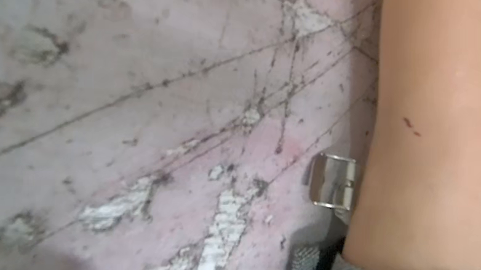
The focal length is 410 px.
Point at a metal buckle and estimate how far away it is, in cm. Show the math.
Pixel: (334, 170)
Opposite edges: (328, 207), (337, 155)
Size in the image = √((337 - 328)² + (207 - 155)²) = 53 px
True size ≈ 1.8 cm
Depth = focal length · true size / size in the image = 410 · 1.8 / 53 = 13.9 cm
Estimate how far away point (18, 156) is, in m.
0.08
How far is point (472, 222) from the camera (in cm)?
13.2
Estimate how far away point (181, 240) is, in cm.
11.2
